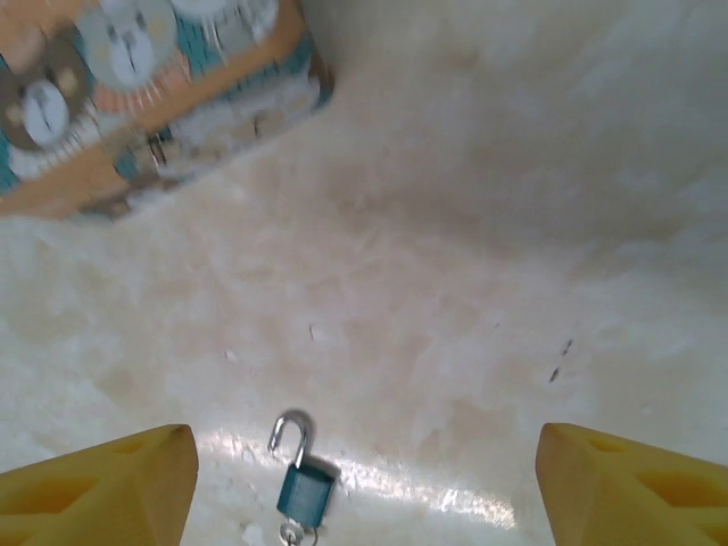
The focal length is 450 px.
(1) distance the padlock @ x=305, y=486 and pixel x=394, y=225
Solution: 13.7 cm or so.
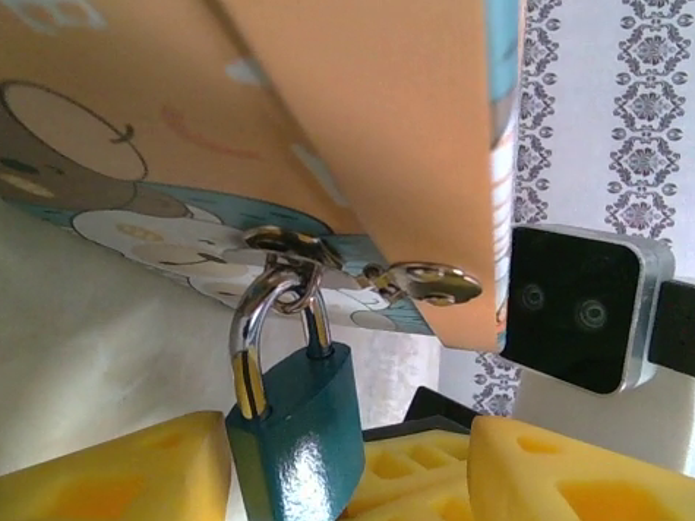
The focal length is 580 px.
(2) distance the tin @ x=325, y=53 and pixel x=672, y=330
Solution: 14.4 cm or so.
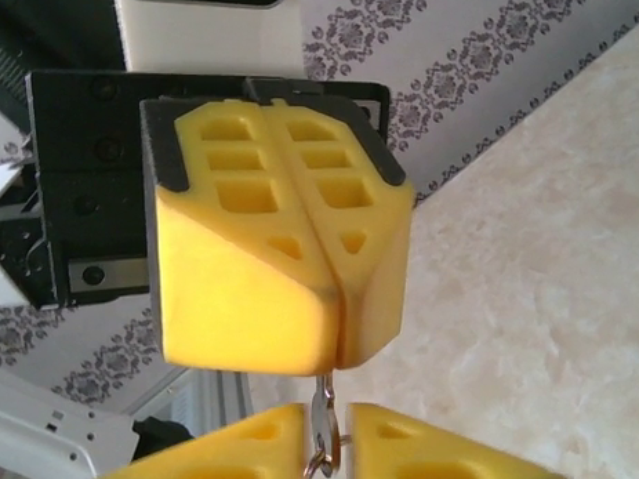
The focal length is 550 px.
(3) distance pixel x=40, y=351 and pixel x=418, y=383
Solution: 53.5 cm or so.
